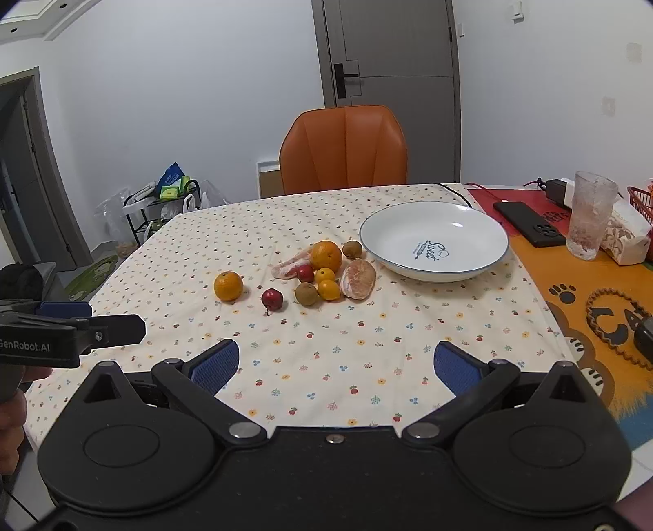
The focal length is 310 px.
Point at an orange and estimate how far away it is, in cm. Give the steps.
Location: (227, 284)
Edges: (226, 271), (230, 301)
Size in the image = √((230 − 226)² + (301 − 271)²) = 30 px
True size ≈ 3.9 cm
Depth = focal length × true size ÷ size in the image = 310 × 3.9 ÷ 30 = 40.3 cm
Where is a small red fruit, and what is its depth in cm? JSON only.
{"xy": [305, 271], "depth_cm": 39.2}
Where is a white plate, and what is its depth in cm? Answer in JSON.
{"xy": [423, 240], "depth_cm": 44.7}
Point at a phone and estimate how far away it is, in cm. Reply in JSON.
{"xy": [536, 229], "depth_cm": 43.4}
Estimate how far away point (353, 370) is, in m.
0.275
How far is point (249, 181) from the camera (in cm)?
207.9
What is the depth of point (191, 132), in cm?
186.9
